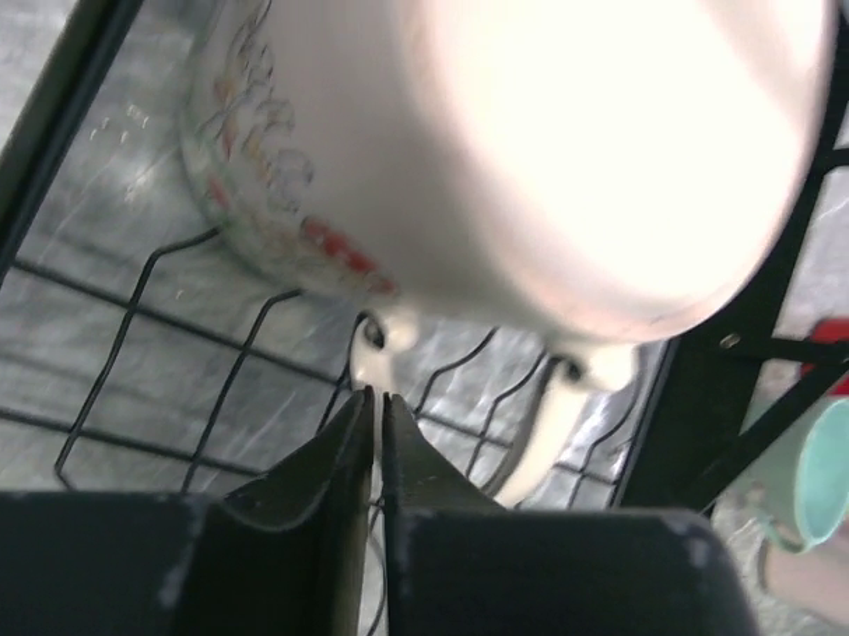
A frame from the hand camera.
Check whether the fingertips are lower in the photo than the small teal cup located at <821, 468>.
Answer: no
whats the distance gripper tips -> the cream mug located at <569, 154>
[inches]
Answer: about 3.6 inches
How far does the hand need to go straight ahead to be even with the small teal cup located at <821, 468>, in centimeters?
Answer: about 8.9 centimeters
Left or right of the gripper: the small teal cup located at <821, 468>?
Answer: right
